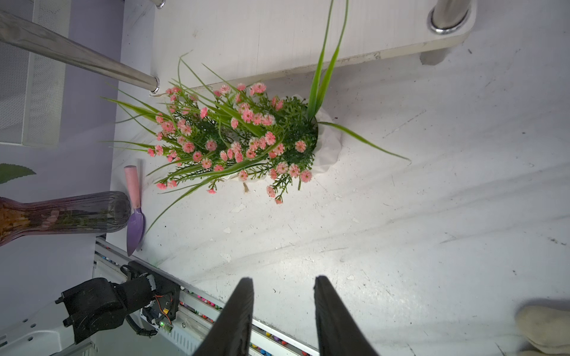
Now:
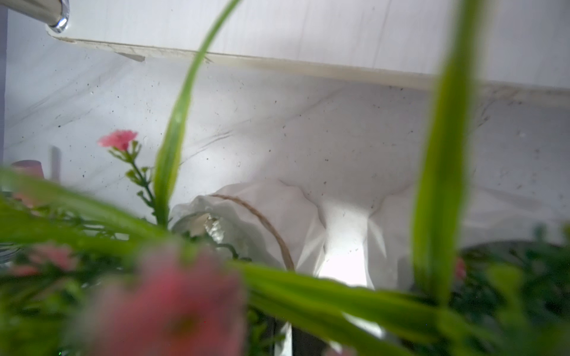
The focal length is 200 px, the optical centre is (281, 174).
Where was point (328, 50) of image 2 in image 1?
[244, 73]
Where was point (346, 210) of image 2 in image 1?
hidden
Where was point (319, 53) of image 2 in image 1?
[242, 75]
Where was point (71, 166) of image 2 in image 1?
[151, 166]
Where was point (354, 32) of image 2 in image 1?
[250, 66]
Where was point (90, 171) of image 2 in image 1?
[161, 165]
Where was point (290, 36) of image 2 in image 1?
[234, 72]
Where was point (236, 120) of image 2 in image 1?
hidden
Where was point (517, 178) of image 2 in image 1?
[333, 104]
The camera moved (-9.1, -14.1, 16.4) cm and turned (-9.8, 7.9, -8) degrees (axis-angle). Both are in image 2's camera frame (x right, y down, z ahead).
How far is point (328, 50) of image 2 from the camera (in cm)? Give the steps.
In image 1: (244, 73)
Lens distortion: small, but non-square pixels can throw off triangulation
Depth by eye: about 9.3 cm
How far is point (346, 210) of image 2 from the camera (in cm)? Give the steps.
In image 1: hidden, so can't triangulate
Depth by eye: about 15.6 cm
